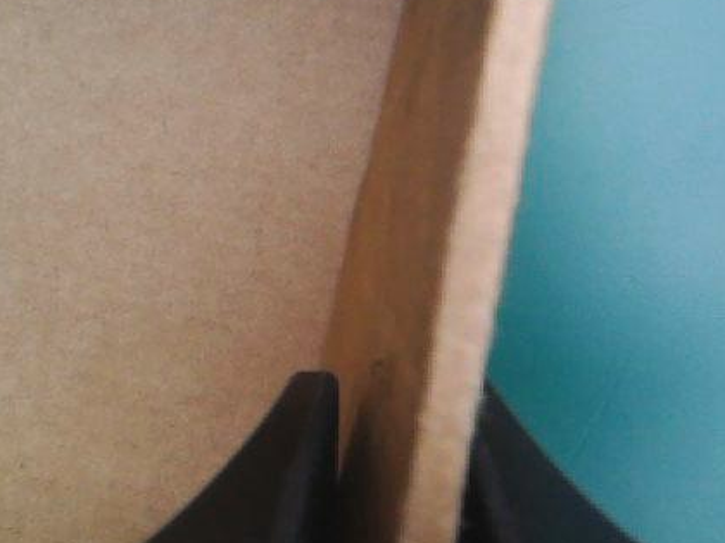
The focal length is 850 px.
Tell me the distance from the viewpoint to the point at (135, 523).
Answer:
17.7 centimetres
If I'm looking through this camera, how far away is the point at (516, 273)?
Answer:
17.3 centimetres
Is the separation between the point at (0, 159) and the camera under 30 centimetres?
Answer:
yes
Give me the depth of the point at (287, 97).
Answer:
16.3 centimetres
Find the distance between the point at (541, 240) and the camera.
Answer:
17.1 centimetres
How far away does the point at (268, 323) sit from the point where this was shot?
Answer:
17.0 centimetres
